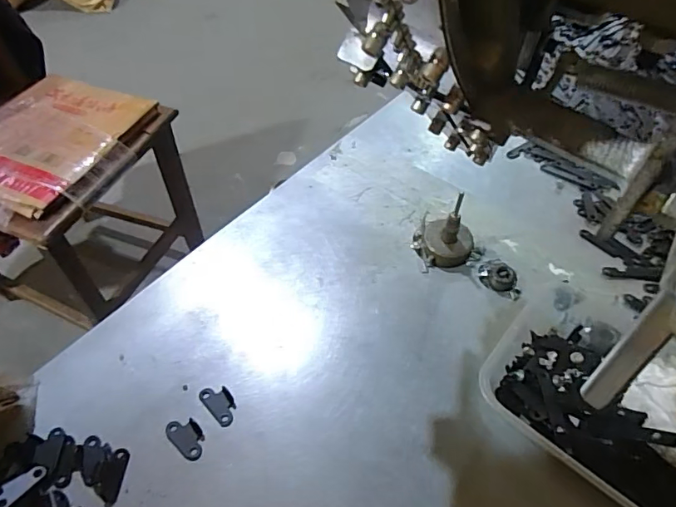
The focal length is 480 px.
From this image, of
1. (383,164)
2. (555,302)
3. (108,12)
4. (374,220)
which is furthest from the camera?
(108,12)

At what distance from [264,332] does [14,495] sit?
172mm

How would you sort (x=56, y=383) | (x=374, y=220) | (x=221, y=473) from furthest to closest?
(x=374, y=220)
(x=56, y=383)
(x=221, y=473)

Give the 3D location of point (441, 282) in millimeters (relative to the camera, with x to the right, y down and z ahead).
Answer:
(81, 22, 377)

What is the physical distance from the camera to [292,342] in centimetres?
34.4

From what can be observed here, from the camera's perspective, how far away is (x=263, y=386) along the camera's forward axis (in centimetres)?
32.3

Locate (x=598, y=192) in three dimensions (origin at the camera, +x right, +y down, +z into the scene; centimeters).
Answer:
(23.4, -5.5, 43.8)

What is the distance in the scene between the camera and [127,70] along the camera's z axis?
2128 millimetres

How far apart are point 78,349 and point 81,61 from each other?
2.15m

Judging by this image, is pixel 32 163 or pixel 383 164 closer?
pixel 383 164

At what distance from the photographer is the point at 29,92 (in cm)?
102.2

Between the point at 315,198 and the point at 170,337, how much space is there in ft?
0.56

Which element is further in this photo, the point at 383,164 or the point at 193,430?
the point at 383,164

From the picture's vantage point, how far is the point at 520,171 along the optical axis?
459 millimetres

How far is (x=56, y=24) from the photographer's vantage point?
209.1cm

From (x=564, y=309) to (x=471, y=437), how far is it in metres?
0.12

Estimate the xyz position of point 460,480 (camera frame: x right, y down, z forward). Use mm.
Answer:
(73, 136, 291)

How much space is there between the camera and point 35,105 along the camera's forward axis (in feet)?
3.26

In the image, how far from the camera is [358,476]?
0.955 feet

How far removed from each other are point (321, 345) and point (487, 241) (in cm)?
16.4

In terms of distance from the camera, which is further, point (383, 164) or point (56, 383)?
point (383, 164)

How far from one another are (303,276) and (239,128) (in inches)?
57.92

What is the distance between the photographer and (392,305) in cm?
36.4
